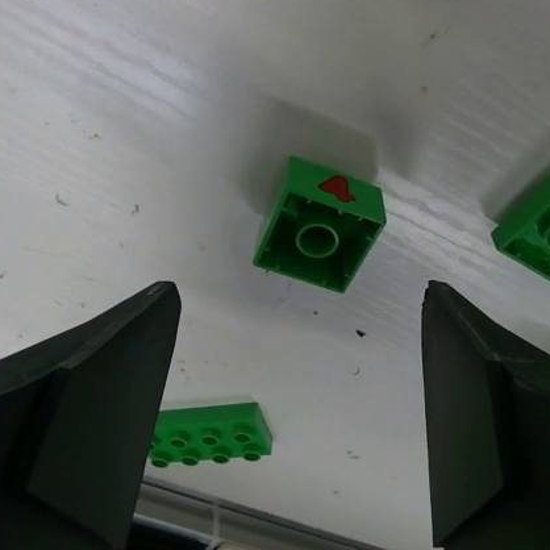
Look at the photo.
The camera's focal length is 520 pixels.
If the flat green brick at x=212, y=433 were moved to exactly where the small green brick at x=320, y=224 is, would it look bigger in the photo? yes
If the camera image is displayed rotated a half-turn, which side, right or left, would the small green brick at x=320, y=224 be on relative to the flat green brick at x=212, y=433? left
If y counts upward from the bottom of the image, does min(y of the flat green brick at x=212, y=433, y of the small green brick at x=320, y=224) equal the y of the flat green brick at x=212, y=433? yes
